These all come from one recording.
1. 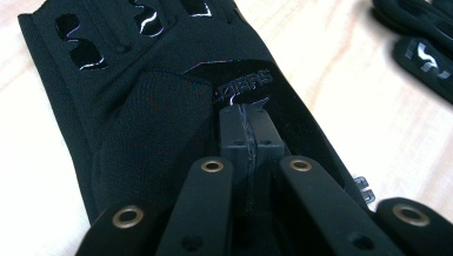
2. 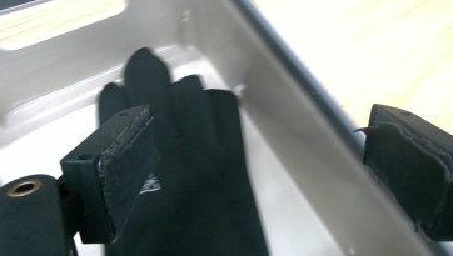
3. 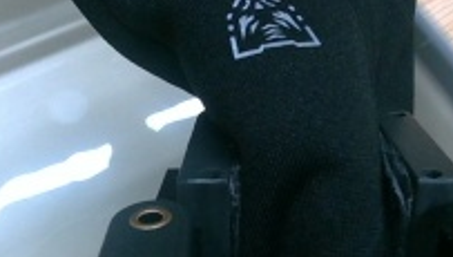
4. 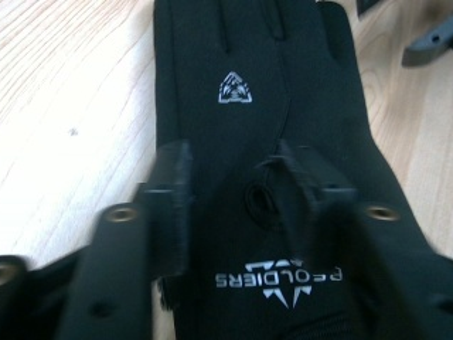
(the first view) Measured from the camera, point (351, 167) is 118 mm away.
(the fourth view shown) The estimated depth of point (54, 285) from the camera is 62 mm.
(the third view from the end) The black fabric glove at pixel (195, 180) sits 202 mm from the camera.
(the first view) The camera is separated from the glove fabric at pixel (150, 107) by 104 mm.
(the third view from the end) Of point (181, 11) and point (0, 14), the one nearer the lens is point (0, 14).
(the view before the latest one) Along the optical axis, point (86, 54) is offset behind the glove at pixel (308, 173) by 140 mm.
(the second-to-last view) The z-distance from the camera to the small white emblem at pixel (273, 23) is 93 mm.
